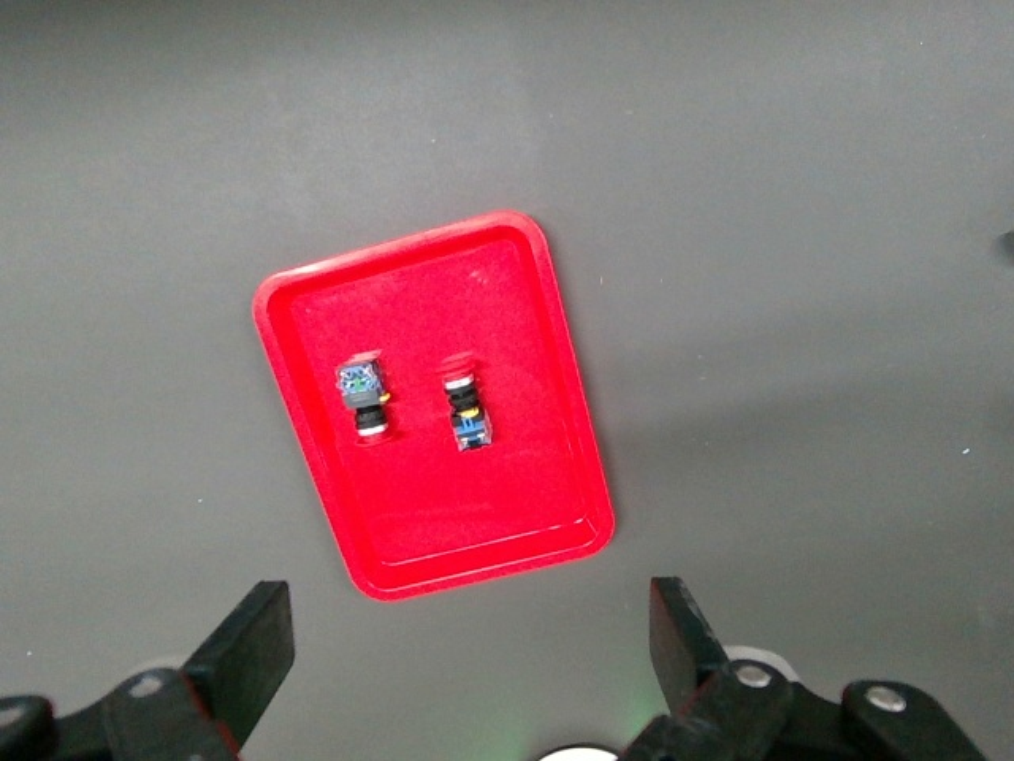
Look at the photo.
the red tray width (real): 10.5 in
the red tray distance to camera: 24.4 in
